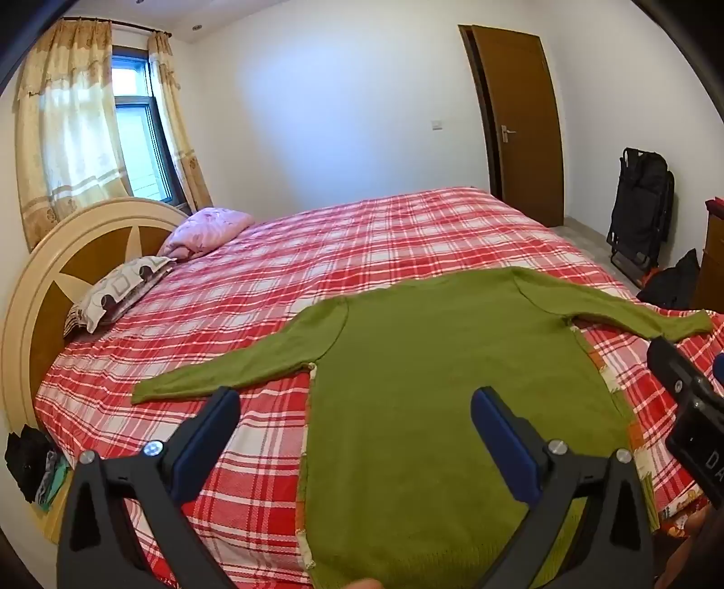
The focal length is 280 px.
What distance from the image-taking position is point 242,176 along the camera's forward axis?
2081 mm

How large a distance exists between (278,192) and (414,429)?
91.24 inches

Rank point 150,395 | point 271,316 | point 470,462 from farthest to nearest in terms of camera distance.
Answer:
point 271,316 → point 150,395 → point 470,462

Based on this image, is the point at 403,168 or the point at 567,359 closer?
the point at 567,359

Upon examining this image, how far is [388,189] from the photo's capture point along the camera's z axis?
2.163 meters

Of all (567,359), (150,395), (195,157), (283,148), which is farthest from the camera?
(283,148)

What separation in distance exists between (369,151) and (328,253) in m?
1.674

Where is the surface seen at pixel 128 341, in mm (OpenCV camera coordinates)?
(-630, 92, 590)

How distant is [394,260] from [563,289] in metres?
0.378

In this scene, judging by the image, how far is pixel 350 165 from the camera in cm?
206.6

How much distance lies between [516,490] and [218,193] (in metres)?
2.632

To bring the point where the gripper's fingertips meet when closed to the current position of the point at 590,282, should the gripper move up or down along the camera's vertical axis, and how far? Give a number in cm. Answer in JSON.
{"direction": "up", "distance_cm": 8.6}

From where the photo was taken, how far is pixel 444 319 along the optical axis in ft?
1.344

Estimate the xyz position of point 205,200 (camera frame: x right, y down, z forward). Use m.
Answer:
(-1.005, -0.741, 1.601)

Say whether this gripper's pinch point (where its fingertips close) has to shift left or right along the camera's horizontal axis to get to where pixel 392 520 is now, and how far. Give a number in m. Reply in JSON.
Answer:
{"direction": "right", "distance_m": 0.036}

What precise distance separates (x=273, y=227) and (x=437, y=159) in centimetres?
155.8

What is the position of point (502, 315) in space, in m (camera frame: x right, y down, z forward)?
(0.227, 0.010, 0.382)

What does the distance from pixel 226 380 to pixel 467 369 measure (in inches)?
13.65

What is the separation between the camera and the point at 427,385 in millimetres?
315

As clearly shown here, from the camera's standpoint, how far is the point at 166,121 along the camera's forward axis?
3.898ft

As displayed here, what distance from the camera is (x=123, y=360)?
51.0 cm

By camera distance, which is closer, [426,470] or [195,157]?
[426,470]

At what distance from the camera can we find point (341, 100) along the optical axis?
1.768 m

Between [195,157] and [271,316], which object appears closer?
[271,316]

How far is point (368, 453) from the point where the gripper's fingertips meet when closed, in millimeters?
173

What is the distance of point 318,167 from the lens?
207.5 cm

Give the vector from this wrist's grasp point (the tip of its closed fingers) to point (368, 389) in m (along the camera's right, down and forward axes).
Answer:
(0.019, 0.063, 0.198)
